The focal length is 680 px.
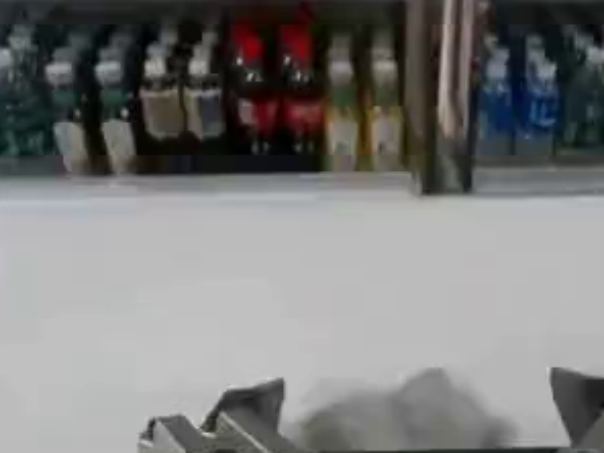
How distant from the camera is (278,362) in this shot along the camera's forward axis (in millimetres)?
252

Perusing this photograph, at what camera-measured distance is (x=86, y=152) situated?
116.1 centimetres

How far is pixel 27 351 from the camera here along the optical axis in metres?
0.266

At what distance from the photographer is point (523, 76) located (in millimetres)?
1094

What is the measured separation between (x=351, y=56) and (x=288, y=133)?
0.172 metres

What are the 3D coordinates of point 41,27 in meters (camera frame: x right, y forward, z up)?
(-0.428, 1.220, 0.332)

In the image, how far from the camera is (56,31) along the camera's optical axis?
1.232 metres

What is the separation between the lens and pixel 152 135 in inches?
45.74

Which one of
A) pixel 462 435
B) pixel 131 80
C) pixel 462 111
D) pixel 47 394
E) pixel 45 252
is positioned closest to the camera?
pixel 462 435

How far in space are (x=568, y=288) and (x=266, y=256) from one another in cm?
13.3

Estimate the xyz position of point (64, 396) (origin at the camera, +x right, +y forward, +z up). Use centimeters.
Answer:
(-8.1, 24.6, -5.9)

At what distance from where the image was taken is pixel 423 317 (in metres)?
0.267

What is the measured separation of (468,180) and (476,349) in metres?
0.871

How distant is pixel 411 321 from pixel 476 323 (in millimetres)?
26

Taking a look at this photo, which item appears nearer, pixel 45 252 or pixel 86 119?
pixel 45 252

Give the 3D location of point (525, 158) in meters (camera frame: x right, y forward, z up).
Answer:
(0.390, 1.137, 0.119)

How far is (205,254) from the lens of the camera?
312mm

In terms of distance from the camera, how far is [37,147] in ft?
3.848

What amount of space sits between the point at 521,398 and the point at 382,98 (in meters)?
0.915

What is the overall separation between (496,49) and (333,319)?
0.995m

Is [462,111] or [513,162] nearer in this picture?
[462,111]

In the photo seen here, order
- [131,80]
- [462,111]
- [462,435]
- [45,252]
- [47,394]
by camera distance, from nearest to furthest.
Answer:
[462,435]
[47,394]
[45,252]
[462,111]
[131,80]

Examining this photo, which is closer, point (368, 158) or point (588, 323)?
point (588, 323)
